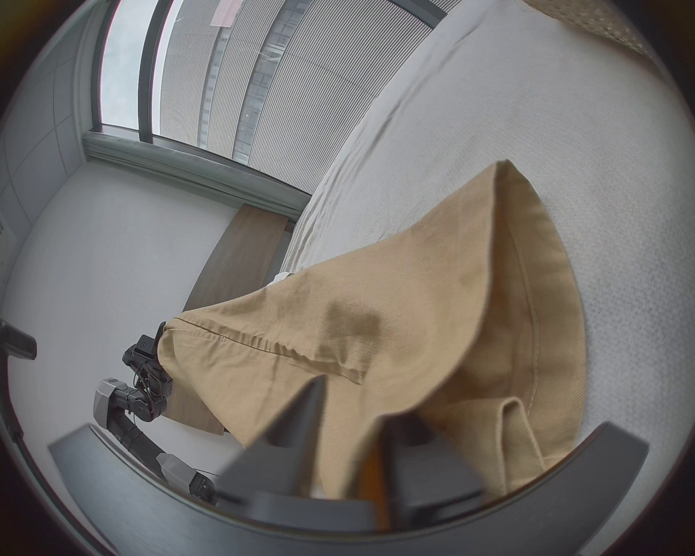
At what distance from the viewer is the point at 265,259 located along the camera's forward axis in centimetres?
121.5

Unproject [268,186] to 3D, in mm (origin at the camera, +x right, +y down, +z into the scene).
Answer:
(-561, -669, 1209)

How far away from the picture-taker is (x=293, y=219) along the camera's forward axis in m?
1.454

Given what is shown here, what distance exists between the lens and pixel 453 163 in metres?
0.121

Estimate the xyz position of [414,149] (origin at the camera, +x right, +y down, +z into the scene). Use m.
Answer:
(0.080, -0.154, 0.187)

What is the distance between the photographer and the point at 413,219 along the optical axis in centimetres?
14.9

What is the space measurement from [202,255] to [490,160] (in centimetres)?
143.0

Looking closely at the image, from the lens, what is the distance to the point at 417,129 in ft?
0.628

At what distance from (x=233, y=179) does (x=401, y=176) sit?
139.4 centimetres

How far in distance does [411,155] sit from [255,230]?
1.338 metres

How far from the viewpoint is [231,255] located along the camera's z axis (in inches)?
43.94

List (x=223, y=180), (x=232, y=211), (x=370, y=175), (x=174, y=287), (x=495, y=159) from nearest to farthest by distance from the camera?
(x=495, y=159)
(x=370, y=175)
(x=174, y=287)
(x=223, y=180)
(x=232, y=211)

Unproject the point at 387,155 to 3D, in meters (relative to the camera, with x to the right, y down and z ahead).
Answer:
(0.064, -0.191, 0.253)

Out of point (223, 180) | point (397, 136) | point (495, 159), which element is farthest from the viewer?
point (223, 180)

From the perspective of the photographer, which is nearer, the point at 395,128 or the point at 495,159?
the point at 495,159

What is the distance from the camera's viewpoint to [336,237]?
0.350 meters

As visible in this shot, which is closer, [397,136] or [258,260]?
[397,136]

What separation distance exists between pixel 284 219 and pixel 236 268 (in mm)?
574

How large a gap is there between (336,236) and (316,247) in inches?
5.58

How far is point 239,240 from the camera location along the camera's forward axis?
118.7 cm

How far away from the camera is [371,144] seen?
34.6 centimetres

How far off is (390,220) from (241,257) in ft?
3.974

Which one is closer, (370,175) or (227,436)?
(370,175)
